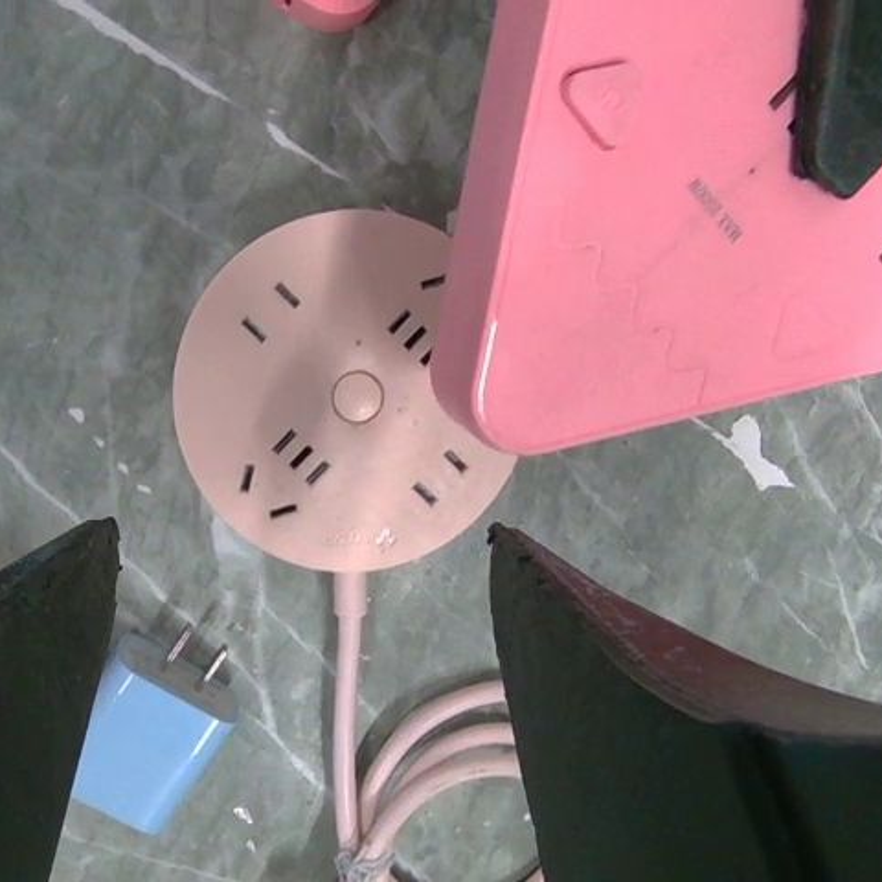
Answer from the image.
Input: Let me know the depth of the round pink socket disc at column 339, row 469. (Unit: mm) Return JSON.
Output: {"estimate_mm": 221}
Input: How far is the blue plug from me, looking through this camera, in mm? Return JSON.
Output: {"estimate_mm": 228}
Input: Find the left/right offset of the round pink socket disc at column 339, row 469 relative to the tips of the gripper. (Unit: mm) Return JSON. Count right as positive.
Output: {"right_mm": 7}
Input: The blue plug - right of the hand or not? Return JSON.
Output: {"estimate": false}
